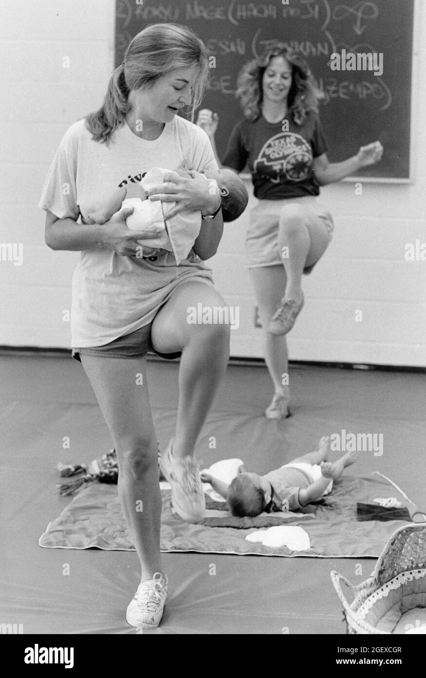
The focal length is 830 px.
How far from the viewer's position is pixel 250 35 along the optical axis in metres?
4.36

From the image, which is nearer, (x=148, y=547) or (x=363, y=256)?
(x=148, y=547)

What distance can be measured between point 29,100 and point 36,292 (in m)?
1.07

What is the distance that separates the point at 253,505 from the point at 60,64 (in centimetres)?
295

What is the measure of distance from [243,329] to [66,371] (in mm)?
1012

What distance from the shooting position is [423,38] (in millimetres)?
4309

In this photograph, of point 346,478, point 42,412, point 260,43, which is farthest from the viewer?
point 260,43

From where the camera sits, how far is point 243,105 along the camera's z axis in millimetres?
3865

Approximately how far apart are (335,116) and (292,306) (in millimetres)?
1293

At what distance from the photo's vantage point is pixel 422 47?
14.1 feet

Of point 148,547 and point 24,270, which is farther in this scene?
point 24,270

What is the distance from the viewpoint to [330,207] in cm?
448

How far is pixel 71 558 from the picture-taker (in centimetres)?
228

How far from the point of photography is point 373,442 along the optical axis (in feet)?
11.1

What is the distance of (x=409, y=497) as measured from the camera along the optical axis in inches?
108

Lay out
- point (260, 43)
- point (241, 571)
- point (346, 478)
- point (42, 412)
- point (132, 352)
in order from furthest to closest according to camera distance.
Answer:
point (260, 43)
point (42, 412)
point (346, 478)
point (241, 571)
point (132, 352)

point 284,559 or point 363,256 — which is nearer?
point 284,559

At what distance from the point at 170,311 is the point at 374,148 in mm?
2515

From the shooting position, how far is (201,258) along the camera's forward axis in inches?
74.8

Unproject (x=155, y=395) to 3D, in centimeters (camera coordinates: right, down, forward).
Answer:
(-28, 28, 403)

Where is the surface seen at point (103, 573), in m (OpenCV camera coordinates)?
(-0.29, 0.62, 2.20)

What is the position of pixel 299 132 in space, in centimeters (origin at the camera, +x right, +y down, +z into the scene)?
(40, -95, 379)
